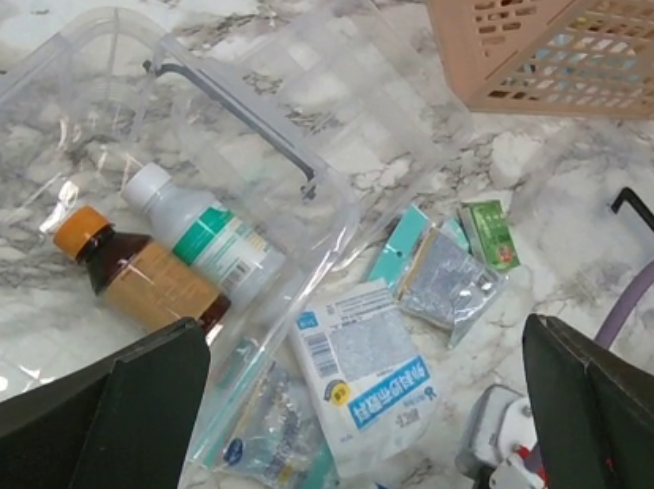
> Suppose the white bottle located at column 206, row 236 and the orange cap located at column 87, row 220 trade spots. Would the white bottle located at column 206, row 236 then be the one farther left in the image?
yes
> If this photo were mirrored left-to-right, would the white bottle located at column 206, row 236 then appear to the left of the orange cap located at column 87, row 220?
yes
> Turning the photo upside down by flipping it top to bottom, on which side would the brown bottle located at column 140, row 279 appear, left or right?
left
